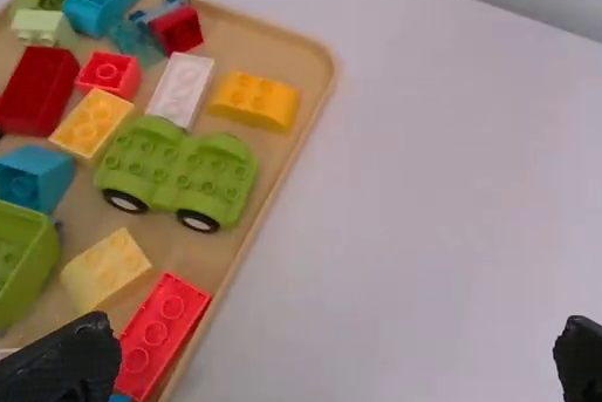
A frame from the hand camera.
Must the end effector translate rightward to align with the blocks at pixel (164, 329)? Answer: No.
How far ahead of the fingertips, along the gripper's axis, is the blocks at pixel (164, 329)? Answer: ~4.8 in.
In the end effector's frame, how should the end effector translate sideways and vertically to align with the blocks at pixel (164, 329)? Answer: 3.8 in to the left; 4.7 in down.
